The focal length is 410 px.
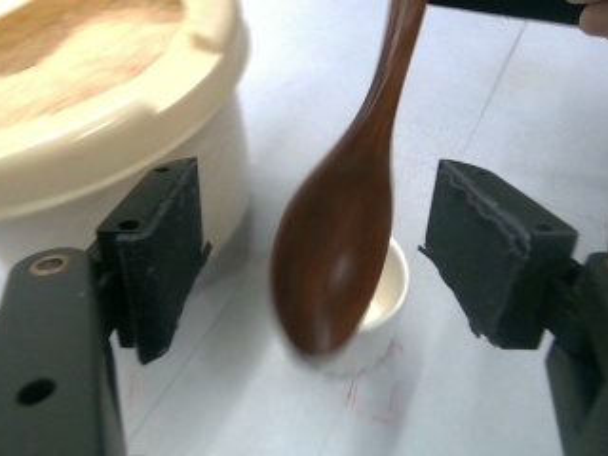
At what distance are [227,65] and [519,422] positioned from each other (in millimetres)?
230

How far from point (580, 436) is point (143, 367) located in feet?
0.777

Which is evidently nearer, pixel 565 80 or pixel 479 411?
pixel 479 411

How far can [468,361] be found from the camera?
238mm

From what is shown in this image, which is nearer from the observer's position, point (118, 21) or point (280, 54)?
point (118, 21)

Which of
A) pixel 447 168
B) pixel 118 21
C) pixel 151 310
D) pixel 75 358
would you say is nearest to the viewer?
pixel 75 358

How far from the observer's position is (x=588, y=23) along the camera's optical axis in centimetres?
16.9

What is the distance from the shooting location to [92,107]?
14.8 centimetres

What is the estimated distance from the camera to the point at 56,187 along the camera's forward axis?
14.8 cm

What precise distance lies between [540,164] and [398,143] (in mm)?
109

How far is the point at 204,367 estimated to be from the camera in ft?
0.800

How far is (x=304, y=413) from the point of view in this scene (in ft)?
0.744

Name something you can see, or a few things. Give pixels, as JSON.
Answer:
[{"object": "cup", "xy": [380, 293]}]

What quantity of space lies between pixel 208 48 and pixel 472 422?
8.89 inches

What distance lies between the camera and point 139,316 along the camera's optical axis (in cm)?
8.1

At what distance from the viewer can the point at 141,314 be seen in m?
0.081

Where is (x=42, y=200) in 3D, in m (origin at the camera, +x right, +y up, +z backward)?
(-0.097, 0.010, -0.149)

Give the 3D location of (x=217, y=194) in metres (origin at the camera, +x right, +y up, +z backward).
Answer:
(-0.049, 0.019, -0.230)
